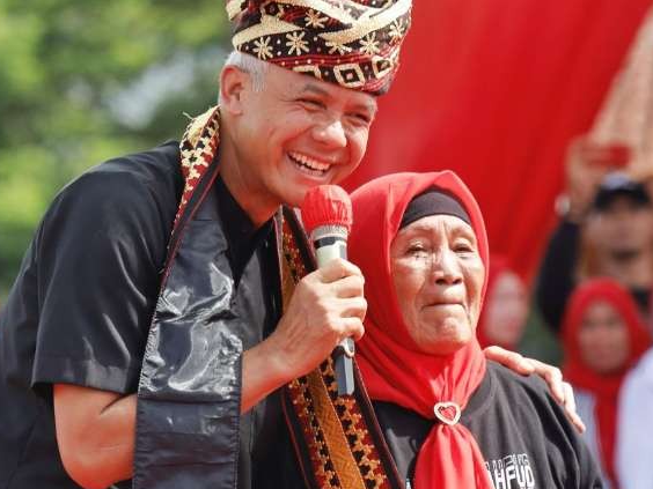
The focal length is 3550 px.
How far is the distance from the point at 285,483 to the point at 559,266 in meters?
7.89

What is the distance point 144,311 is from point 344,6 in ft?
2.10

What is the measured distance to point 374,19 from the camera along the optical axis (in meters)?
6.04

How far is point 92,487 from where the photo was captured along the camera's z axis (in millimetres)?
5790

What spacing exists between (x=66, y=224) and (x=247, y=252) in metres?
0.56

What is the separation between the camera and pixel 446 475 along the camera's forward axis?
21.1 feet

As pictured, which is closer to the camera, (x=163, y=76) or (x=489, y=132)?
(x=489, y=132)

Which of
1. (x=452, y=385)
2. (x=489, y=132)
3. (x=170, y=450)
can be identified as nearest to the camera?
(x=170, y=450)

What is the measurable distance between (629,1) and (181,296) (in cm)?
789

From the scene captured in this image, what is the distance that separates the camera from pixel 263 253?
6452 mm

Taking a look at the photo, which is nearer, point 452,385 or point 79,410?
point 79,410

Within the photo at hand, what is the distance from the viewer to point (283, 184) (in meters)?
6.09

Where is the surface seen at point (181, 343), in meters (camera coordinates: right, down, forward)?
(-0.23, 0.16, 5.71)

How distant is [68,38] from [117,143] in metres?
4.17

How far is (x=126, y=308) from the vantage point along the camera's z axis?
228 inches

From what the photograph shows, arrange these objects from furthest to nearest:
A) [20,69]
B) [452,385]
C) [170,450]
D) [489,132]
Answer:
[20,69]
[489,132]
[452,385]
[170,450]

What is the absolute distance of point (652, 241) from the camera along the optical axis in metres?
14.3

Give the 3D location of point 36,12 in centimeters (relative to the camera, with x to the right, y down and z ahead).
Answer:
(-469, -377, 5732)

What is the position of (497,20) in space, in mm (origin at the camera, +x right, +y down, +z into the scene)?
(633, -832, 13177)

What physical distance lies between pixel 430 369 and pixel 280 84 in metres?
0.85

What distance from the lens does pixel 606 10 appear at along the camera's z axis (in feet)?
44.2

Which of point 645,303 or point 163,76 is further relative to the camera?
point 163,76

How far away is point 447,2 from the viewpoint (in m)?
13.2
